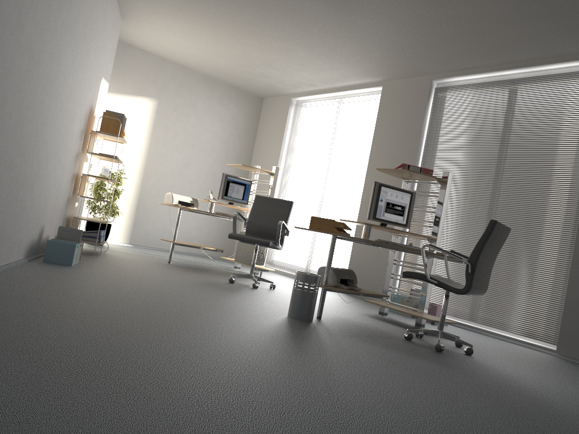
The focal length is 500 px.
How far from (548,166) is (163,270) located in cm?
420

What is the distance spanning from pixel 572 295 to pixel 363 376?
10.2ft

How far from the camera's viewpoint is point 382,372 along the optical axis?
279cm

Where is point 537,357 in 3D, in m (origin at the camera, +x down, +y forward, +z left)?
(1.24, 4.44, -2.19)

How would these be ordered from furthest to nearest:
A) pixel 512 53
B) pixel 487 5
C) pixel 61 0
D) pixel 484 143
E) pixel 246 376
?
1. pixel 484 143
2. pixel 512 53
3. pixel 487 5
4. pixel 61 0
5. pixel 246 376

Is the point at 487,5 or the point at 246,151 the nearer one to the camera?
the point at 487,5

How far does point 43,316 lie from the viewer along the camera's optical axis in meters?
2.56

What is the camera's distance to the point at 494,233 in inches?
148

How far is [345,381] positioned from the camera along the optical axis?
245cm

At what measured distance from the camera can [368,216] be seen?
4804 mm

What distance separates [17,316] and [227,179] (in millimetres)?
4587

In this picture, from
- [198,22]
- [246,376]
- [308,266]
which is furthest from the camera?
[308,266]

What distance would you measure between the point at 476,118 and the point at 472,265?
2.76 m

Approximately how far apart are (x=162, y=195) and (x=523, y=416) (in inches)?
260

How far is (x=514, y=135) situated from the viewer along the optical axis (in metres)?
5.50

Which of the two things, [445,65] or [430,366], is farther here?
[445,65]

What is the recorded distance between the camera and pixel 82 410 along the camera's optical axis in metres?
1.54

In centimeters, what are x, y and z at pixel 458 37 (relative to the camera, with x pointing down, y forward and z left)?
(-186, 520, -176)

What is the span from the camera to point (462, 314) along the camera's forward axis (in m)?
5.61

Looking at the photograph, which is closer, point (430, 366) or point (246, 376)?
point (246, 376)

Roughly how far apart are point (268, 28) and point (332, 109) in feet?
7.09

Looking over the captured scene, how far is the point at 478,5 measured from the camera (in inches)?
177

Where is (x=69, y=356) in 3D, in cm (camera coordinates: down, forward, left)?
(56, 203, 89)
